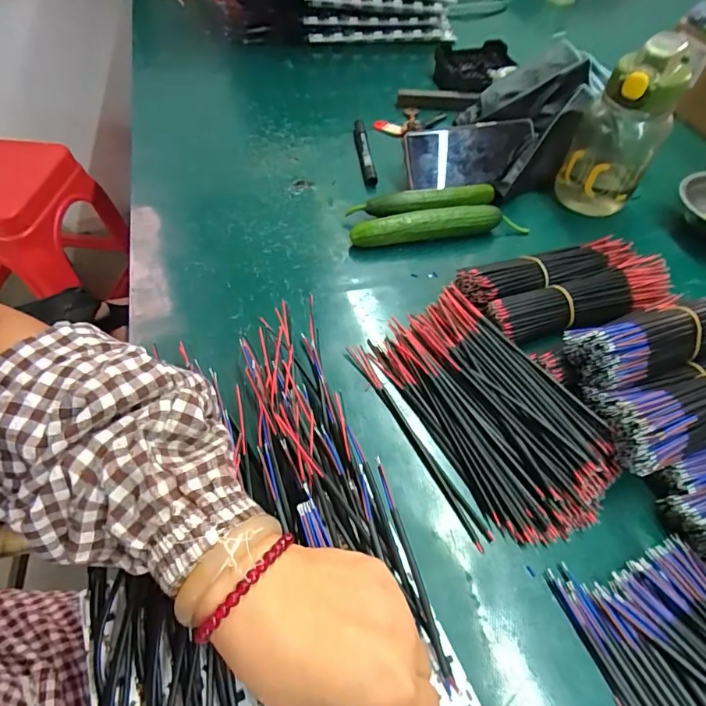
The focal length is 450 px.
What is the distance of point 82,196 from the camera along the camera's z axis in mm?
1034

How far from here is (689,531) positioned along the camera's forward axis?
0.32 metres

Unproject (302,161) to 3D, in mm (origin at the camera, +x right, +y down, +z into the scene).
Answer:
(-66, -249, 589)

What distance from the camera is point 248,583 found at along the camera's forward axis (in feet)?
0.64

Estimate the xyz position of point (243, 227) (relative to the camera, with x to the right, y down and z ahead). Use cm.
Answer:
(-12.0, -13.8, 49.6)

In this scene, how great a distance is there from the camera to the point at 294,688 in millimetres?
188

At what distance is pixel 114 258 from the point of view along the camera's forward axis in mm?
1330

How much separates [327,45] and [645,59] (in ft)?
1.84

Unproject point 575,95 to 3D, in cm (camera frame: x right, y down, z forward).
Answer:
(26.2, -30.3, 53.7)

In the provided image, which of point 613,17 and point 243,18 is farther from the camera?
point 613,17

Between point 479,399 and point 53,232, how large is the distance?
3.301 feet

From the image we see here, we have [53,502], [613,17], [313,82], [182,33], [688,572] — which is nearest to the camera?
[53,502]

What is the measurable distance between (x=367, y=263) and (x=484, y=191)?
168 millimetres

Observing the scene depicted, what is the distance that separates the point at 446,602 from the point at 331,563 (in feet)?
0.36

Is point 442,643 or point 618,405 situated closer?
point 442,643

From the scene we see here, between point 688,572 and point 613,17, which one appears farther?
point 613,17

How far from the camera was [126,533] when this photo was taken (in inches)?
8.12

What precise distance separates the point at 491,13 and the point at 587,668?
1.10 m

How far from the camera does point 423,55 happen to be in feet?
2.68

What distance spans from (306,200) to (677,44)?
1.295 feet

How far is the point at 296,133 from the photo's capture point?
0.63 metres

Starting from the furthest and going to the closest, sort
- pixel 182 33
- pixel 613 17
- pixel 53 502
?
pixel 613 17, pixel 182 33, pixel 53 502

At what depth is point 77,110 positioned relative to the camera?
1.19 meters
